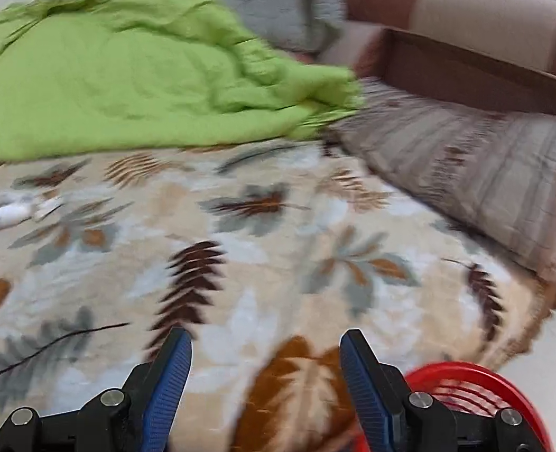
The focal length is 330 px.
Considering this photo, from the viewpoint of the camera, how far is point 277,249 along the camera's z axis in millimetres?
372

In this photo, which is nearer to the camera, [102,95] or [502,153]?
[502,153]

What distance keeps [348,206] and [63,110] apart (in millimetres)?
594

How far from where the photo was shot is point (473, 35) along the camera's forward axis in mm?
558

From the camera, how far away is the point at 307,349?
260mm

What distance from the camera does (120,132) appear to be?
1.857ft

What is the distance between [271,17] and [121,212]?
77.7 cm

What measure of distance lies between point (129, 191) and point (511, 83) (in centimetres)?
79.5

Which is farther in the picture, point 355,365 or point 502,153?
point 502,153

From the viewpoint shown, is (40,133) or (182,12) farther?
(182,12)

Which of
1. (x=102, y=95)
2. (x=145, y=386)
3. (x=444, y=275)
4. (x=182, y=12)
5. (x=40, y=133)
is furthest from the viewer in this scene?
(x=182, y=12)

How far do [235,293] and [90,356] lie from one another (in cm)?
14.5

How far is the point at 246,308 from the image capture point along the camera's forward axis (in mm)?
285

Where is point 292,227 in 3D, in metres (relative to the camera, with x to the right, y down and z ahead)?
(0.019, 0.002, 0.418)

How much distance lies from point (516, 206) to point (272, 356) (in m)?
0.423

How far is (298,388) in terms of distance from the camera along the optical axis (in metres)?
0.232

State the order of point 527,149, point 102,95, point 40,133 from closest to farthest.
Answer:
1. point 527,149
2. point 40,133
3. point 102,95

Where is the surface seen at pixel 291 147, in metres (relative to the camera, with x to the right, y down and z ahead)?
(0.029, -0.166, 0.676)

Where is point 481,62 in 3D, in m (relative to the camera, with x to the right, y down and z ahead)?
(0.477, -0.391, 0.580)

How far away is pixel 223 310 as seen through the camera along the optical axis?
0.916 feet

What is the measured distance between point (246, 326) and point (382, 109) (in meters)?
0.634

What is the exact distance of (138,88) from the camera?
62.8cm

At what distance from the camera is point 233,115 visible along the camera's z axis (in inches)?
26.19
